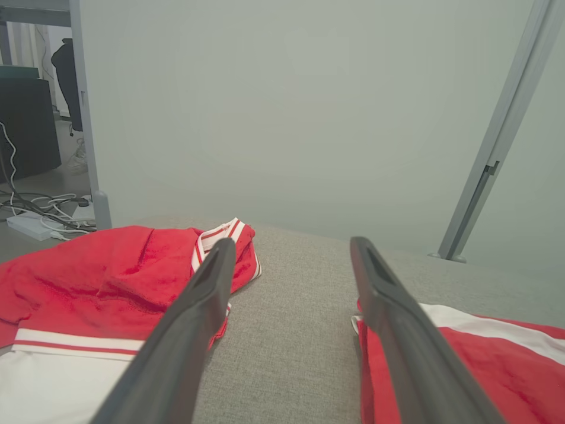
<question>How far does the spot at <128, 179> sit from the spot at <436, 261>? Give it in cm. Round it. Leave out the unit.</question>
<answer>76</answer>
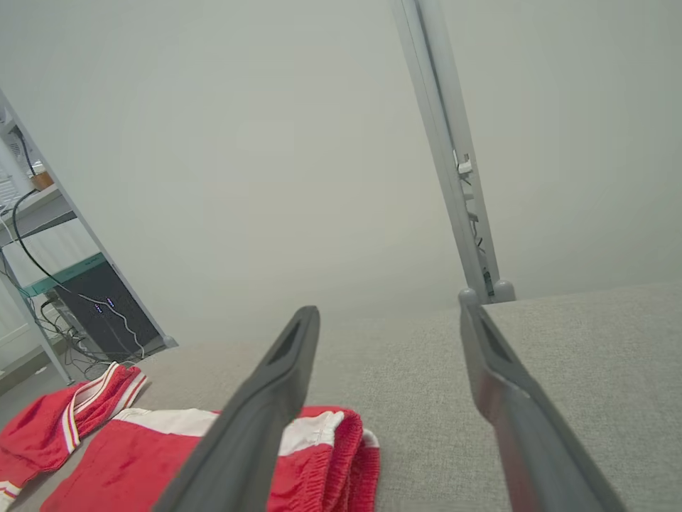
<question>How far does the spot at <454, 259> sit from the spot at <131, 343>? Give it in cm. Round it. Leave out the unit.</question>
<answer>133</answer>
